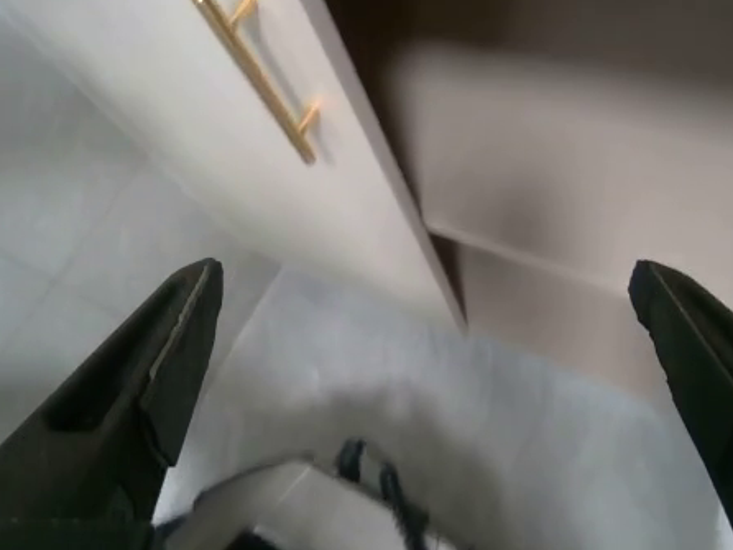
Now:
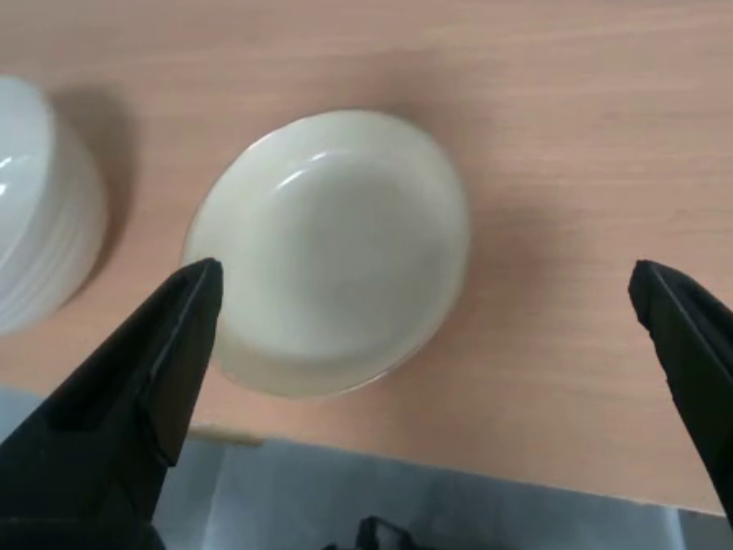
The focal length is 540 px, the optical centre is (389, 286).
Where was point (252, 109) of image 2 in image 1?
out of view
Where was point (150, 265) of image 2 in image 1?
out of view
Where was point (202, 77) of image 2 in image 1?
out of view
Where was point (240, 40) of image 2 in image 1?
out of view
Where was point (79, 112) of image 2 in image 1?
out of view
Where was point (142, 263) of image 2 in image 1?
out of view
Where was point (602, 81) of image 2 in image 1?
out of view
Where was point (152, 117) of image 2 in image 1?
out of view
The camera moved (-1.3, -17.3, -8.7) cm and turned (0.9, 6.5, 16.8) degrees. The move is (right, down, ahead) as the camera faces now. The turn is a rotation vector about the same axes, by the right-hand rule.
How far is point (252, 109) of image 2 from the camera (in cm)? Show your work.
Same point in image 1: out of view, so can't triangulate
Depth by eye ≈ 35.0 cm
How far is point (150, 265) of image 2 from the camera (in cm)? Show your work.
Same point in image 1: out of view, so can't triangulate
Depth by eye ≈ 35.2 cm
